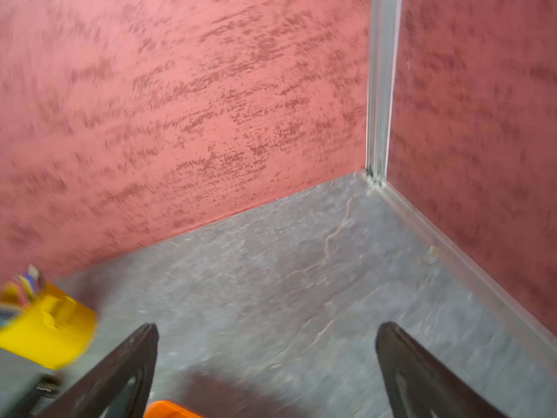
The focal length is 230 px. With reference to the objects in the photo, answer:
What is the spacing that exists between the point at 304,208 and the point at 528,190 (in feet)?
1.027

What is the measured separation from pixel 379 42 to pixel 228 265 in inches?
17.65

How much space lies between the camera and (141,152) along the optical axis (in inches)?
16.53

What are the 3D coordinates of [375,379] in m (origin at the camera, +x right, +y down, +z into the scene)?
(0.110, 0.182, 0.280)

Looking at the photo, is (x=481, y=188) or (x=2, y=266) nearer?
(x=481, y=188)

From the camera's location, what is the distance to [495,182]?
321 mm

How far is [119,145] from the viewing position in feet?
1.322

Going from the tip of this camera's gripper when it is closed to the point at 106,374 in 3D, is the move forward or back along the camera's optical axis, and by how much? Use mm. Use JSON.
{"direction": "back", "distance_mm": 27}

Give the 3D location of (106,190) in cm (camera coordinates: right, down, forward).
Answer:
(-34.3, -3.5, 44.4)

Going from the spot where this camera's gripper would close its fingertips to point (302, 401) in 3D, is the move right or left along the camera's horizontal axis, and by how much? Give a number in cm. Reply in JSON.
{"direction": "right", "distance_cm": 3.3}

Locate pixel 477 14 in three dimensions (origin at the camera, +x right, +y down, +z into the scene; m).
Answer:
(0.222, -0.203, 0.274)

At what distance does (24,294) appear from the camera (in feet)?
1.076

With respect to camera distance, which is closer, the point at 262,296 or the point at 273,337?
the point at 273,337

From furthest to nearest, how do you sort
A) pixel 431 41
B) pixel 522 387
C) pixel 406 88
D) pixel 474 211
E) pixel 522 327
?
pixel 406 88, pixel 474 211, pixel 431 41, pixel 522 327, pixel 522 387

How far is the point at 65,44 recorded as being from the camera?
30.7 cm

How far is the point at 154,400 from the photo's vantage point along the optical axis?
0.308 meters

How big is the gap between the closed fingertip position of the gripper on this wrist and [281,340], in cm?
26.2

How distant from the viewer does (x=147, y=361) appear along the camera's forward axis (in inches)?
3.62

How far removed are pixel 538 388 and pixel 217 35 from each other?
0.552 metres

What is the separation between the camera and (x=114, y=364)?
0.073 metres

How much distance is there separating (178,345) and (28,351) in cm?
21.5

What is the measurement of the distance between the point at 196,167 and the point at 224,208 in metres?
0.114

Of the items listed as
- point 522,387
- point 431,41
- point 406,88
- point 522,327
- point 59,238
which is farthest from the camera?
point 59,238

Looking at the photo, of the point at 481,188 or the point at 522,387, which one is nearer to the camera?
the point at 522,387

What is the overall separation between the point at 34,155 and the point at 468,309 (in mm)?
692

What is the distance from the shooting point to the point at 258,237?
0.468 metres

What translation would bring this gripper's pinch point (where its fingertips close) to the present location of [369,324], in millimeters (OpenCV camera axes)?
(124, 93, 225)
